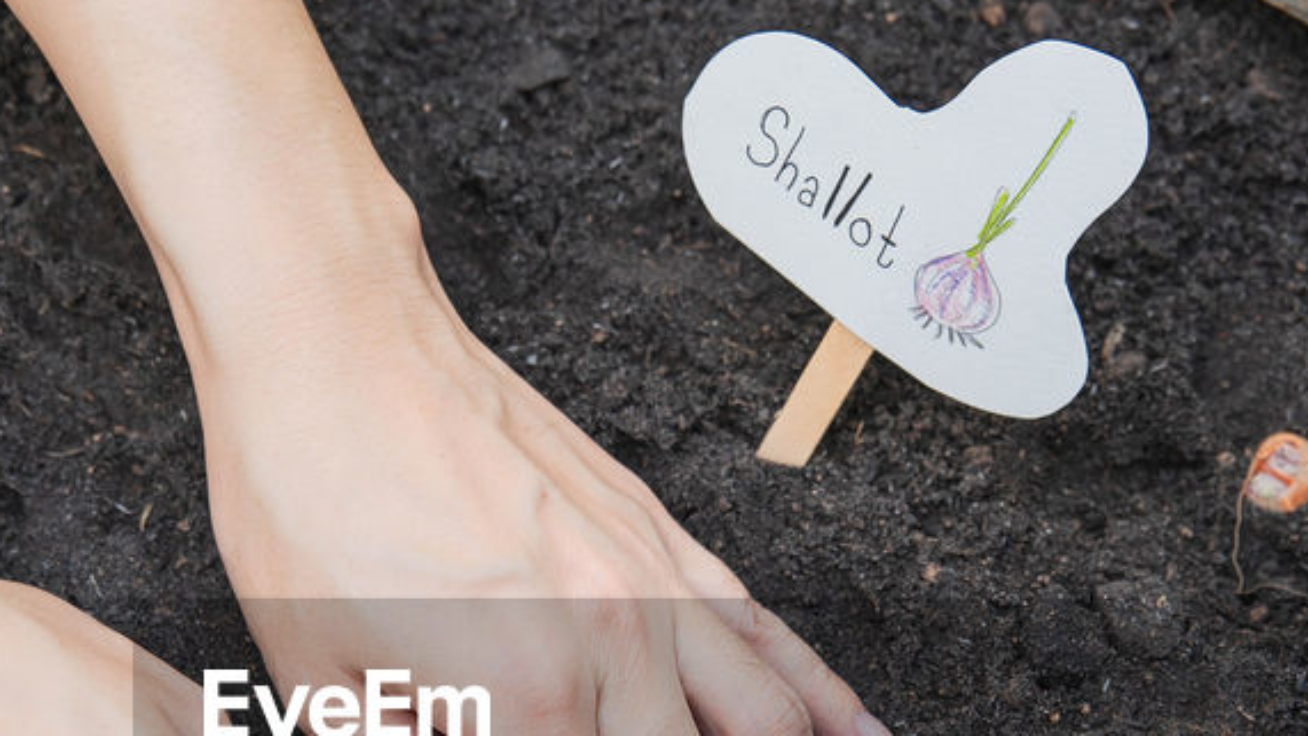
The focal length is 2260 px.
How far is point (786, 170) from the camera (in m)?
0.447
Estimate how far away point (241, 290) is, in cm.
42.3
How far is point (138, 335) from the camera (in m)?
0.485
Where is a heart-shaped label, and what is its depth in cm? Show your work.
Position in the image: (926, 205)
Opposite edges: (686, 111), (1066, 257)
Span in pixels = sqrt((1066 - 686)**2 + (257 - 111)**2) = 407 px
Physical span ~ 8.0 cm
Depth = focal length * physical span / span in pixels = 2260 * 8.0 / 407 = 44.4 cm
